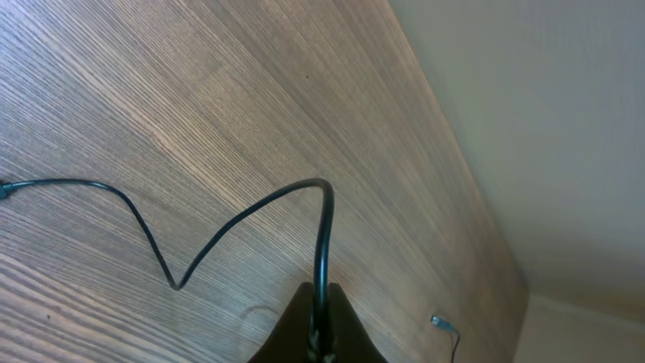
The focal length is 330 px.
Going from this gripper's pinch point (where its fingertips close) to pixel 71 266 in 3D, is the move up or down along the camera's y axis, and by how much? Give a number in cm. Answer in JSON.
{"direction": "down", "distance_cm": 3.0}

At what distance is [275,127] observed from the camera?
0.358 m

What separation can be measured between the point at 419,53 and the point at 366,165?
0.224m

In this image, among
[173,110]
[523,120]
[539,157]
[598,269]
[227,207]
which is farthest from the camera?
[598,269]

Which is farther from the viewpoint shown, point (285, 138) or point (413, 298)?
point (413, 298)

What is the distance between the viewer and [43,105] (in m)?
0.227

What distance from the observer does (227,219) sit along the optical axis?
32.5cm

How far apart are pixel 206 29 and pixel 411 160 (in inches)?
14.27

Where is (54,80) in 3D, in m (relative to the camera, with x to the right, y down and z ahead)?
(-0.192, -0.073, 0.231)

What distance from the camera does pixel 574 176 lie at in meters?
0.575

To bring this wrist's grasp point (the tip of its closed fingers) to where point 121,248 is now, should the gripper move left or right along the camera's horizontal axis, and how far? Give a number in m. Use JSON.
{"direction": "left", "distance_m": 0.164}

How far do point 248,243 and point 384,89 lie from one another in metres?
0.297

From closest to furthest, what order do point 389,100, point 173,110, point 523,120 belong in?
point 173,110
point 389,100
point 523,120

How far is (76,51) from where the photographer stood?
238 mm

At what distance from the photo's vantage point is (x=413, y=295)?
1.847 ft

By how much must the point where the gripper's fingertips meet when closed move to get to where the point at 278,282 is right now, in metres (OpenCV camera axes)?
(-0.050, 0.080, 0.276)

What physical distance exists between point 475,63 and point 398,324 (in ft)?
1.419

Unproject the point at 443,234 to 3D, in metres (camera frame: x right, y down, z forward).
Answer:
(0.231, 0.099, 0.623)

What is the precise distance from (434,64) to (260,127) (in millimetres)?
345

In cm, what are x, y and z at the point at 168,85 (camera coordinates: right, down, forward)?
(-13.4, -8.4, 28.2)

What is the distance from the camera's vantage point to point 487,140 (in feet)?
2.008

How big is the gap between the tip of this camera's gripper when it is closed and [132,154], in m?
0.238

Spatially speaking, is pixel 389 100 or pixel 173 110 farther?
pixel 389 100

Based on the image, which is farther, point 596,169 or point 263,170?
point 596,169

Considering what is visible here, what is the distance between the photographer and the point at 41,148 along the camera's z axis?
228 millimetres

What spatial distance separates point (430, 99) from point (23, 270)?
56.2 cm

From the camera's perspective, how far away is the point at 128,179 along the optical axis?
0.265 m
